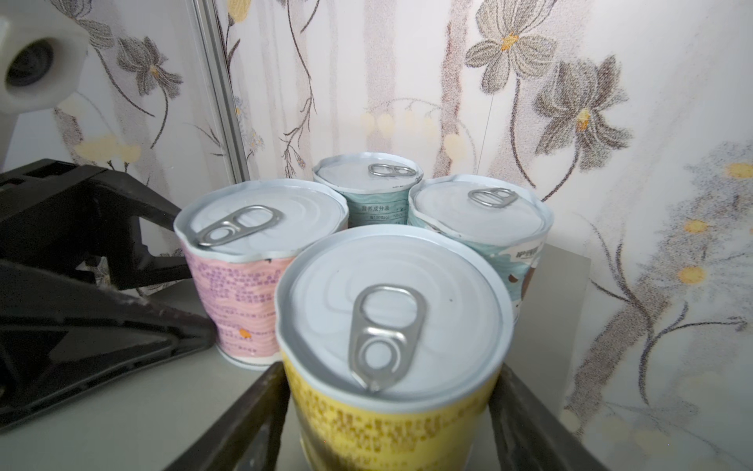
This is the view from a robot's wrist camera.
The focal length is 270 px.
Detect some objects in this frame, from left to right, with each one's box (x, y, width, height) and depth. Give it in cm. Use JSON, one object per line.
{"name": "pink tin can", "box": [174, 179, 175, 190], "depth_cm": 10.8}
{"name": "teal tin can", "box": [313, 152, 110, 75], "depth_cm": 16.0}
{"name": "teal tin can", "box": [408, 175, 146, 146], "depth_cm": 13.3}

